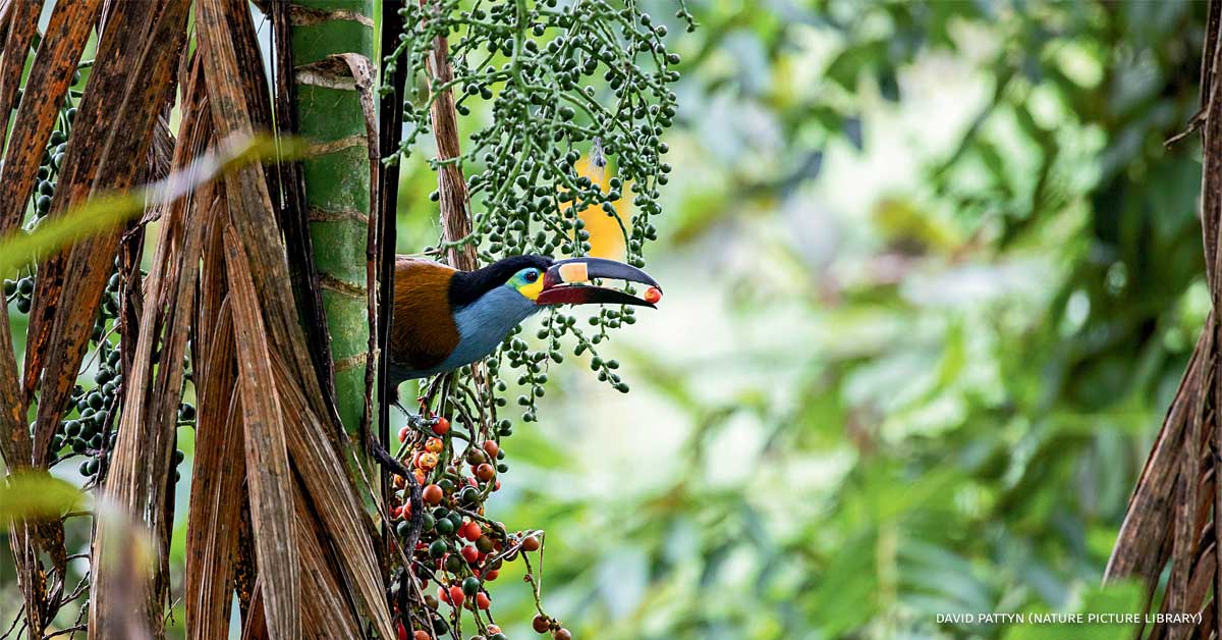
Let me know the depth of the plate-billed mountain toucan. Use a full sentence.
From the lens, the plate-billed mountain toucan is about 129 cm away.

